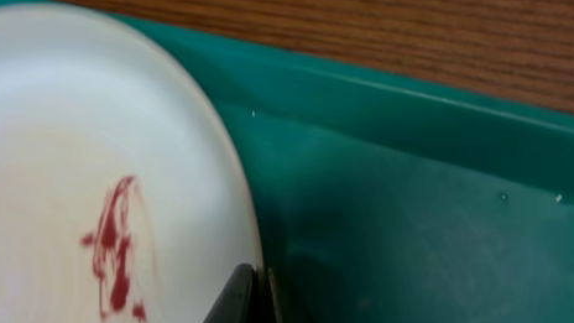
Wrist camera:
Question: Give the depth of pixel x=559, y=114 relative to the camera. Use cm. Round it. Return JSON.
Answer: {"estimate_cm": 10}

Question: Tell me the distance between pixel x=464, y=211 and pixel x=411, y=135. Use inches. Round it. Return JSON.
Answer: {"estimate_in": 1}

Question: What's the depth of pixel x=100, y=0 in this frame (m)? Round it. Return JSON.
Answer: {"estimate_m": 0.15}

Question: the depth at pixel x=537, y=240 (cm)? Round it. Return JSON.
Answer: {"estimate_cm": 11}

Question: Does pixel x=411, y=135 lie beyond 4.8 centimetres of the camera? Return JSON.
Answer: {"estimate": true}

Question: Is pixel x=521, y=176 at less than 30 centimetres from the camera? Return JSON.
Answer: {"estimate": true}

